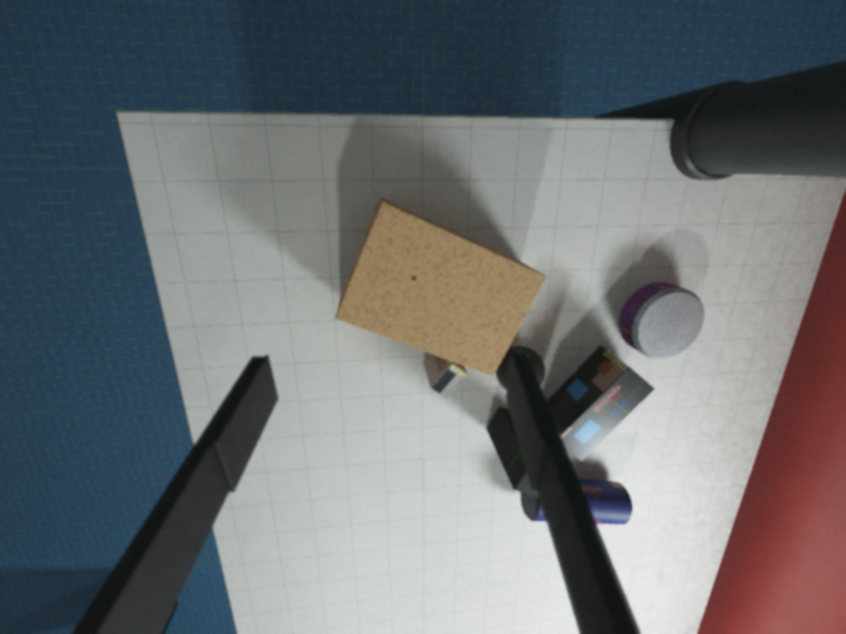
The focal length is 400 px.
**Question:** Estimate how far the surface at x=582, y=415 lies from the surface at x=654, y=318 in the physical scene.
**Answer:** 13 cm

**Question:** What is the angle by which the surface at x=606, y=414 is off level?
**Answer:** 0°

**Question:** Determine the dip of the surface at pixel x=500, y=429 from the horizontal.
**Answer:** 90°

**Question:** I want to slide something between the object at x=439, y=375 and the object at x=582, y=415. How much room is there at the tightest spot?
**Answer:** 14 cm

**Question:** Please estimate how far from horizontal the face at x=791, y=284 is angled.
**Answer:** 0°

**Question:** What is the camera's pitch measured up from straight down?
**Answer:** 21°

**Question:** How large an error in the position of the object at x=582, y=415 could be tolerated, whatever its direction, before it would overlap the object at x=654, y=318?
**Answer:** 2 cm

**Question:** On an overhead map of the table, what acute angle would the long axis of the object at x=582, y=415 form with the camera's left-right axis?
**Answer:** 51°

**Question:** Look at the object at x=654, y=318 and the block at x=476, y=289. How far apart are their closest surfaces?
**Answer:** 14 cm

